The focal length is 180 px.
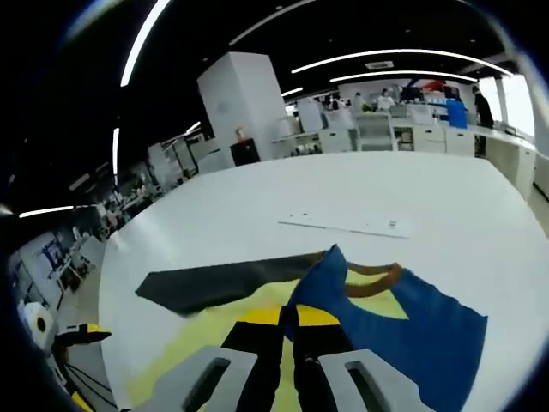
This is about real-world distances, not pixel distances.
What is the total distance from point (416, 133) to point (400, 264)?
198.5cm

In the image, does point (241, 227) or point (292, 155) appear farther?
point (292, 155)

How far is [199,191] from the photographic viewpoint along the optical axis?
102.0 cm

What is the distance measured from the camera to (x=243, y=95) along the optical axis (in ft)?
7.303

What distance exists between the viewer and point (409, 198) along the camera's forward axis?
14.04 inches

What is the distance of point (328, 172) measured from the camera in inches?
25.32

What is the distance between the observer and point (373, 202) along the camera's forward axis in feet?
1.287

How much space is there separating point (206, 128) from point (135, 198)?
3213 millimetres

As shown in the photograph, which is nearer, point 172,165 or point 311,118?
point 311,118

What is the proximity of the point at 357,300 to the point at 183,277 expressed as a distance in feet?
1.162

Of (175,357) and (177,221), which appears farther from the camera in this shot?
(177,221)

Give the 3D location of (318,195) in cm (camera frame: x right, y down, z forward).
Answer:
(9.7, -7.2, 50.2)

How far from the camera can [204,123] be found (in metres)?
2.912

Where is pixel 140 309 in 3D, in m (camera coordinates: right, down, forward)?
(-0.334, 0.206, 0.286)

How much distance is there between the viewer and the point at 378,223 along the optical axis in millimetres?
323

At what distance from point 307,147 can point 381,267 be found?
2924mm

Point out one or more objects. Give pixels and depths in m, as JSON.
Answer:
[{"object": "blue sleeve", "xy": [386, 322], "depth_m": 0.163}]

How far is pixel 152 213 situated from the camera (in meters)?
1.069
